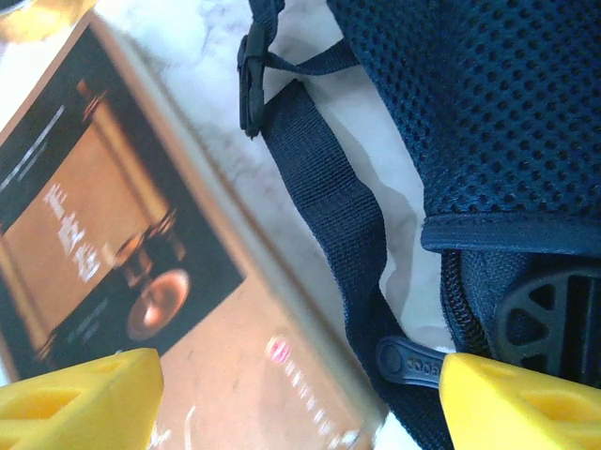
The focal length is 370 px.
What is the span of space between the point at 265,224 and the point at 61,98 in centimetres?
11.5

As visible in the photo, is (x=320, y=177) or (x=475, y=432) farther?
(x=320, y=177)

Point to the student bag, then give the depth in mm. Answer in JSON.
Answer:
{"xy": [498, 103], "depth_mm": 83}

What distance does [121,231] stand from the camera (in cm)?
15.1

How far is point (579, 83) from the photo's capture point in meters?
0.080

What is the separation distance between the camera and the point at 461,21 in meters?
0.090

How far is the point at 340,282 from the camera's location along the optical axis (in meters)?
0.119

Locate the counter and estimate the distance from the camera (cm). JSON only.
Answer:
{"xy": [399, 225], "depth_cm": 13.0}

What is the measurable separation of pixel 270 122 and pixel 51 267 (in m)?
0.122

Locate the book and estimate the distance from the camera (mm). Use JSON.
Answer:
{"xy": [122, 253], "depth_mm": 151}

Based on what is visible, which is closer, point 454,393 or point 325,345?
point 454,393

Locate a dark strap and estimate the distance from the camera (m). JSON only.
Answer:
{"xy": [329, 216], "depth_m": 0.129}

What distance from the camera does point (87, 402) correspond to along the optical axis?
0.065 meters

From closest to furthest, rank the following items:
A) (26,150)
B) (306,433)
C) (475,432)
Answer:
1. (475,432)
2. (306,433)
3. (26,150)

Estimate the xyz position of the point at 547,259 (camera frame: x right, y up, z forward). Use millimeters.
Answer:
(53, -7, 79)

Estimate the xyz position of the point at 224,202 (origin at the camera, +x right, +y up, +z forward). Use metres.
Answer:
(-0.027, 0.010, 0.135)

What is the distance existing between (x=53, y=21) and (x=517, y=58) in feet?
0.724

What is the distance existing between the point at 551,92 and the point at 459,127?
0.065 ft

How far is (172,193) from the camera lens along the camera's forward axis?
0.139 m

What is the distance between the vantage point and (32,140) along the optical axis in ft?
0.583

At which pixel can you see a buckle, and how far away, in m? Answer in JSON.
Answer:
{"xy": [252, 75], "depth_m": 0.138}

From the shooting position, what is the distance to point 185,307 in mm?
135
